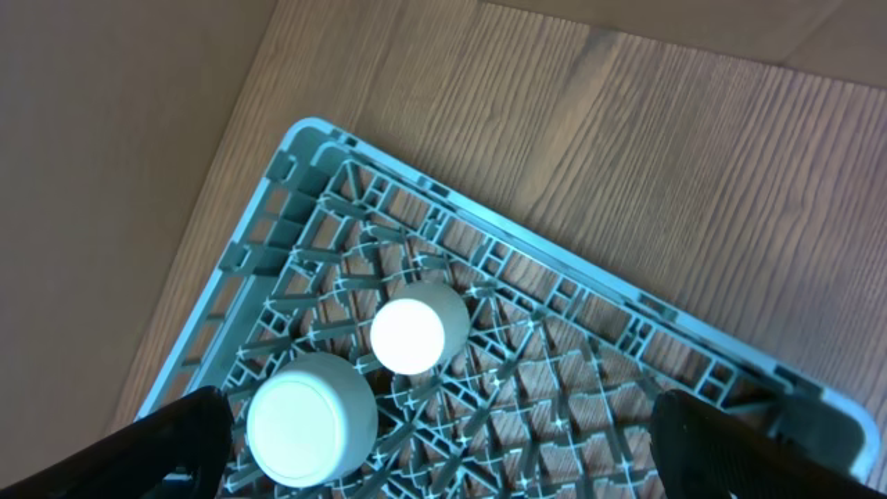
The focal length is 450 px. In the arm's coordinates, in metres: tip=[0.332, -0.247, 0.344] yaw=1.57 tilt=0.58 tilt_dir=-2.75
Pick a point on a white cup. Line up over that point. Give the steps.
White cup: pixel (312, 417)
Where the gripper would land: (528, 320)
Error right in the image ≈ -0.176 m
Error up in the image ≈ -0.081 m
Image right, in the arm's axes = (cos(yaw), sin(yaw)) = (cos(1.57), sin(1.57)) = (0.001, 1.000)
Image up, in the arm's axes = (-sin(yaw), cos(yaw)) = (-1.000, 0.001)
Move = error right × image right + error up × image up = -0.176 × (0.001, 1.000) + (-0.081) × (-1.000, 0.001) = (0.081, -0.176) m
New position = tip + move = (0.332, -0.247) + (0.081, -0.176) = (0.413, -0.423) m
Distance to move = √(0.081² + (-0.176)²) = 0.194 m
Lined up to begin with (within 0.02 m)? 0.194 ≥ 0.02, so no
